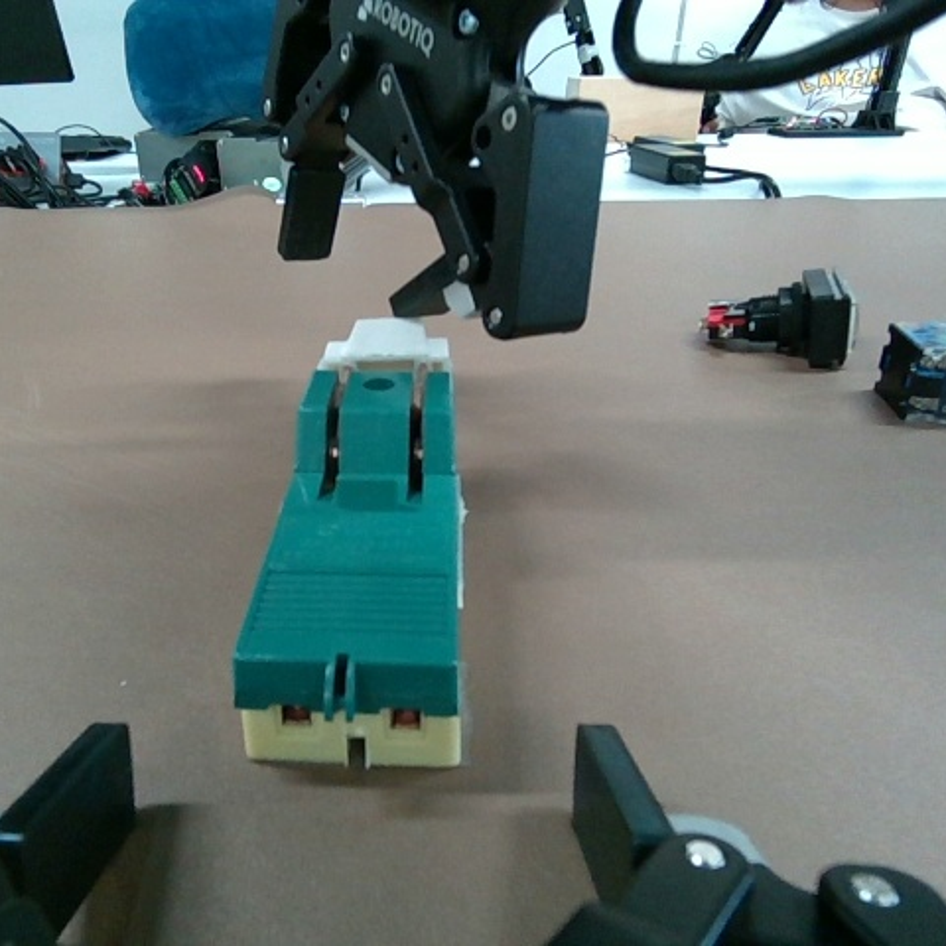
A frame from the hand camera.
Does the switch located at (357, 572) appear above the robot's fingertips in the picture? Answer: Yes.
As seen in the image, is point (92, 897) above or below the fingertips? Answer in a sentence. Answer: Point (92, 897) appears below the fingertips in the image.
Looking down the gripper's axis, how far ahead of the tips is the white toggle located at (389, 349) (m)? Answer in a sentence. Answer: Depth-wise, along the approach, the white toggle located at (389, 349) lies in front of the fingers by 0.075 metres.
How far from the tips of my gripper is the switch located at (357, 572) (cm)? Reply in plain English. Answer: Straight-line range from the fingertips to the switch located at (357, 572): 4.3 centimetres.
